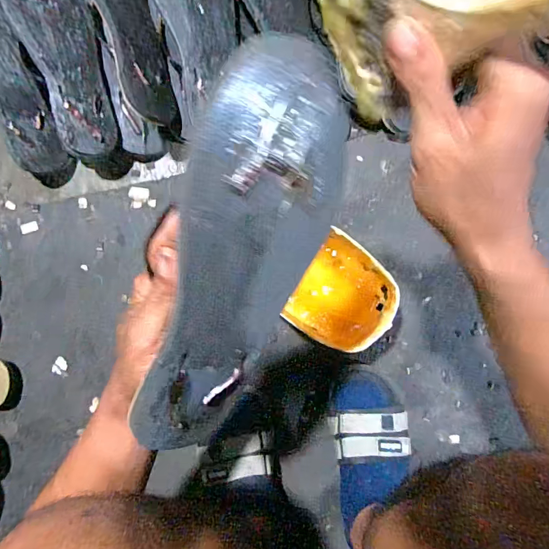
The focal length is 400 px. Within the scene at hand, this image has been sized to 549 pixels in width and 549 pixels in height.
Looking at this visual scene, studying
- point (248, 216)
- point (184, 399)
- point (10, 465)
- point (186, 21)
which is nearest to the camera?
point (248, 216)

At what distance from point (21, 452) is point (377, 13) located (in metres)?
0.691

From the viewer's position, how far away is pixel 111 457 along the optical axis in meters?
0.294

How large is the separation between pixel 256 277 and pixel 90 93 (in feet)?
1.444

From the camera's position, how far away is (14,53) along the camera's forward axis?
0.545m

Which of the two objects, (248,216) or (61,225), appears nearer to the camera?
(248,216)

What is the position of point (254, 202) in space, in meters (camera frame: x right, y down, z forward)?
(-0.011, -0.038, 0.220)

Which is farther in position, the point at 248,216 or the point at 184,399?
the point at 184,399

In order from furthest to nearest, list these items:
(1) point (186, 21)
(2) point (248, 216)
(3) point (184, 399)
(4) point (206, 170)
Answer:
(1) point (186, 21)
(3) point (184, 399)
(2) point (248, 216)
(4) point (206, 170)

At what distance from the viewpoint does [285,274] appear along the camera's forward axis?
0.841 ft

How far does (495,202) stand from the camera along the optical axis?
8.70 inches

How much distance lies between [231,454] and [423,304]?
1.126 ft

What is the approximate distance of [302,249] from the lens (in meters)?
0.253

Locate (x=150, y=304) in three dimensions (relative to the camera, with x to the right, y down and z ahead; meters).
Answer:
(-0.076, 0.019, 0.245)

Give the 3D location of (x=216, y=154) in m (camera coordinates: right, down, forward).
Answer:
(-0.028, -0.057, 0.200)

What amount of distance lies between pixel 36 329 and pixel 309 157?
1.834 ft

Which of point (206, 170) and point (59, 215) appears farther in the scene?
point (59, 215)

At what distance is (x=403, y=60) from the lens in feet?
0.689

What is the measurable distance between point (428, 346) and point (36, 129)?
2.039 feet

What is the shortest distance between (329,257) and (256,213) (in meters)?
0.344

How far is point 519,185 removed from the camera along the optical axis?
219 mm

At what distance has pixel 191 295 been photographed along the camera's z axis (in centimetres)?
22.6

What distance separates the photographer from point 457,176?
214mm
